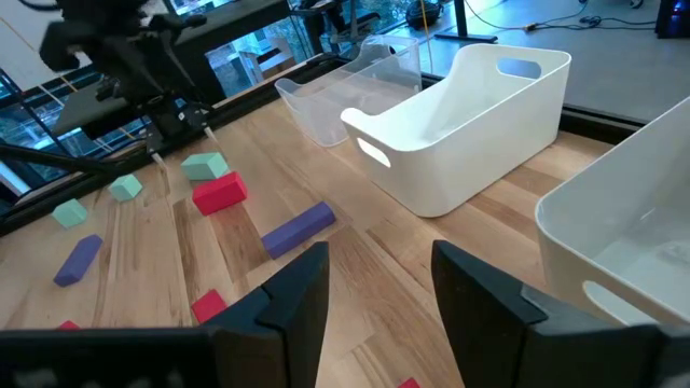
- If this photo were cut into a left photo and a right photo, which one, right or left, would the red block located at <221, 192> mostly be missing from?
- right
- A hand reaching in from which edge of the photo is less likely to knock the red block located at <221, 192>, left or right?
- right
